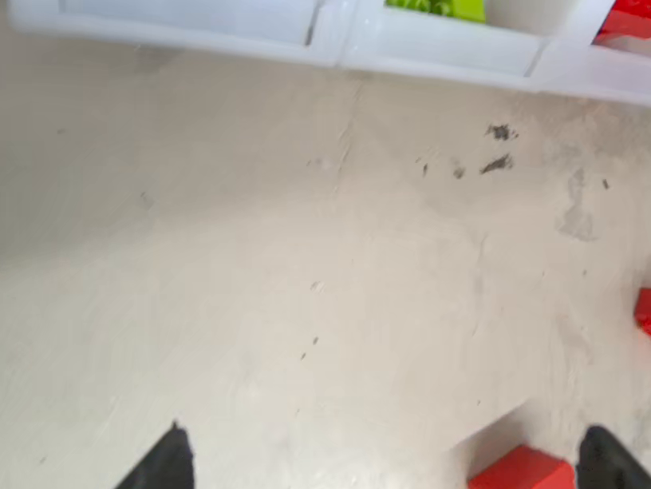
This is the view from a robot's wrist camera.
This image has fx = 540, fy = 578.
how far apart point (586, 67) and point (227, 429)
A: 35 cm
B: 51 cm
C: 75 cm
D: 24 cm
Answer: D: 24 cm
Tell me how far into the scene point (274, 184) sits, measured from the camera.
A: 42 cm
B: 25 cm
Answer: B: 25 cm
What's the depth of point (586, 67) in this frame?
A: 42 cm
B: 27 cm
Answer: B: 27 cm
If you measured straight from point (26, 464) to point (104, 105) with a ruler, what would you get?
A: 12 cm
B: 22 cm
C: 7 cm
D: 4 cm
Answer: A: 12 cm
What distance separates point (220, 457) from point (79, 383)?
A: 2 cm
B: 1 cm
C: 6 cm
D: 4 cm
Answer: C: 6 cm
